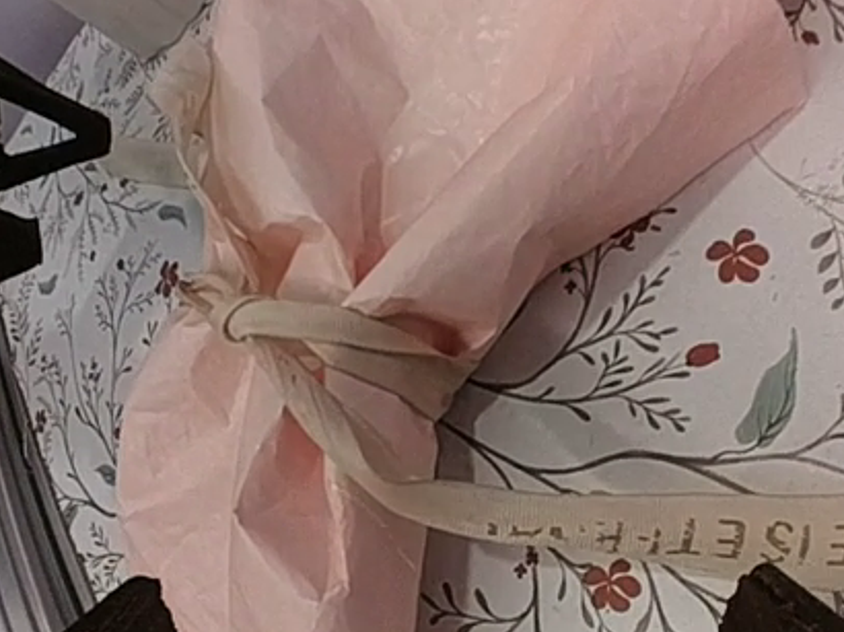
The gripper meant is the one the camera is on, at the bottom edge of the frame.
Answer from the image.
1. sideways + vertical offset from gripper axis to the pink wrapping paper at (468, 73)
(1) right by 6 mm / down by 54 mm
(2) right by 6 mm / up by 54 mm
(2) right by 6 mm / up by 54 mm
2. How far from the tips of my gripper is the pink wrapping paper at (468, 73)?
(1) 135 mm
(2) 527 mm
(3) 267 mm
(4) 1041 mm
(1) 135 mm
